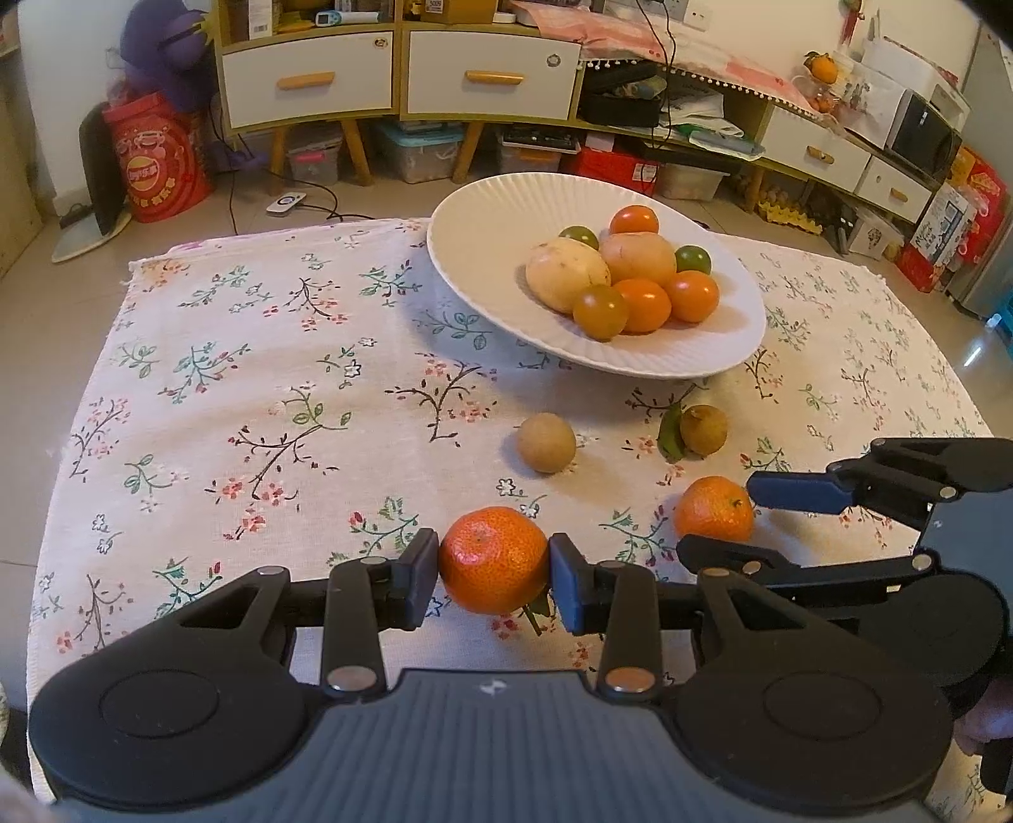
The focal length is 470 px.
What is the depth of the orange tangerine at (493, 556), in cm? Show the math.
Real size ≈ 3.5 cm
Edges: (493, 506), (493, 615)
Apparent size = 615 − 506 = 109 px
Depth = focal length × real size / apparent size = 470 × 3.5 / 109 = 15.1 cm
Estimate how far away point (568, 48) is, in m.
0.743
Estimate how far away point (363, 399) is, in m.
0.225
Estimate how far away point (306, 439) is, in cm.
21.0
